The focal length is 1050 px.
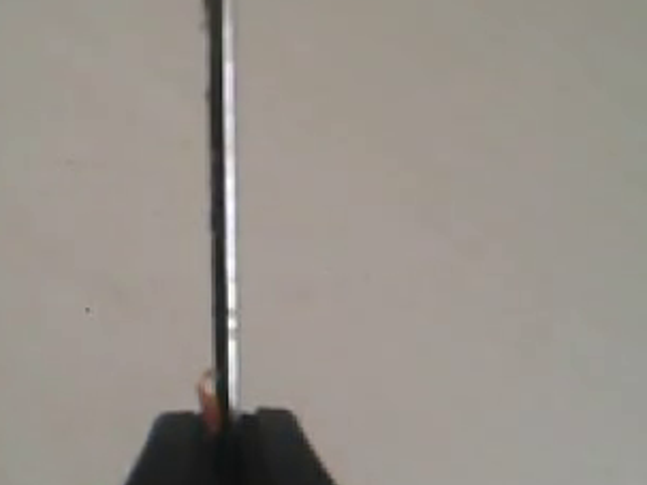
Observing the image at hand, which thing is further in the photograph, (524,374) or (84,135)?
(524,374)

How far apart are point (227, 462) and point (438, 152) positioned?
0.31 m

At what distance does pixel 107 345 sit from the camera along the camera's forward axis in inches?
12.98

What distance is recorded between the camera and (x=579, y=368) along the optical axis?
1.366 feet

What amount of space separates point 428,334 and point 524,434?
5.2 centimetres

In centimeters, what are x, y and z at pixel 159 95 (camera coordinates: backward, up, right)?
(-35.4, 5.0, -5.6)

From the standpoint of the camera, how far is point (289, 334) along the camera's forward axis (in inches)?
14.20

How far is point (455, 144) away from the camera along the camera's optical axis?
0.41m

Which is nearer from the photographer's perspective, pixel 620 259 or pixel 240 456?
pixel 240 456

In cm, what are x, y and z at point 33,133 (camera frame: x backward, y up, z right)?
(-33.0, 3.5, -9.3)

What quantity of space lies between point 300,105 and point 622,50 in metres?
0.16

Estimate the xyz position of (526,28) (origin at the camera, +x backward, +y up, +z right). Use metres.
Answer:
(-0.439, 0.087, 0.082)

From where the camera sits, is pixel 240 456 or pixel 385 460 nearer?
pixel 240 456

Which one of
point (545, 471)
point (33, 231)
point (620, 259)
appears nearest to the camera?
point (33, 231)

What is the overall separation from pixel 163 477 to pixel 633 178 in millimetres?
380

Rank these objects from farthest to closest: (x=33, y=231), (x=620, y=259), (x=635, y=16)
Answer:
(x=635, y=16)
(x=620, y=259)
(x=33, y=231)

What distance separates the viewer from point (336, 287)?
373mm

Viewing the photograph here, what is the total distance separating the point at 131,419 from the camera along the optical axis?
329mm

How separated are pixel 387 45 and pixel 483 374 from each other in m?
0.13

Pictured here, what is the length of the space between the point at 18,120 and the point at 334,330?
129 millimetres

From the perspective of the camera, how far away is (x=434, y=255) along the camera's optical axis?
0.40 metres

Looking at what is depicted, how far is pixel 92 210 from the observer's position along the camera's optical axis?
0.34m

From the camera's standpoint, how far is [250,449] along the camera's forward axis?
0.346 feet
